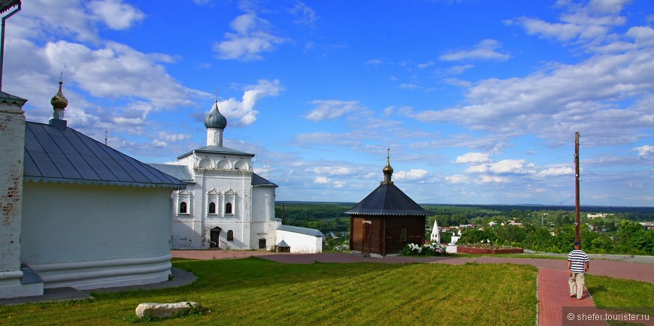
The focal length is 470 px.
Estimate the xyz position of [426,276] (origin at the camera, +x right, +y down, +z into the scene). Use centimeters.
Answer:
(262, 300, 1241)

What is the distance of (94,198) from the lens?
10578mm

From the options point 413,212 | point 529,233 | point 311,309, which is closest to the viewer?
point 311,309

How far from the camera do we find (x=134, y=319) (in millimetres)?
7027

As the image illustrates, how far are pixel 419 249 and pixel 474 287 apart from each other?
875 centimetres

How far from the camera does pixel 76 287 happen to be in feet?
33.4

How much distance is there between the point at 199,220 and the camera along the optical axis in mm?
30078

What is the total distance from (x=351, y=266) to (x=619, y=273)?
24.9ft

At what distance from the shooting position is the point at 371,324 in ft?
23.8

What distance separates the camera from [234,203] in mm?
31172

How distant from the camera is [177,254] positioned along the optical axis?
25.0 meters

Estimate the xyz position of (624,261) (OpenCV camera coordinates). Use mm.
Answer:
(10386, 3427, 16453)

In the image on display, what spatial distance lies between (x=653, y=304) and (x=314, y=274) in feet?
25.4

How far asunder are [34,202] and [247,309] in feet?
17.4

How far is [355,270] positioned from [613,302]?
679 cm

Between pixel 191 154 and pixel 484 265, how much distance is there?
21538mm

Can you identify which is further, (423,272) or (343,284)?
(423,272)

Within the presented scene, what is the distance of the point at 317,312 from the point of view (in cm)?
810

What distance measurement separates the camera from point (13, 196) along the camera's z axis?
8883 mm

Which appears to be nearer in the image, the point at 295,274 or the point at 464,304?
the point at 464,304

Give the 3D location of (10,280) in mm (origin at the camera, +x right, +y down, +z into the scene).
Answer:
(-5839, 2168, 8680)

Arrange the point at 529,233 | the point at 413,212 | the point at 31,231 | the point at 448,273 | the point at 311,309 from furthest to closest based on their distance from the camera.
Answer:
the point at 529,233 → the point at 413,212 → the point at 448,273 → the point at 31,231 → the point at 311,309

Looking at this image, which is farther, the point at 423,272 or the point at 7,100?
the point at 423,272
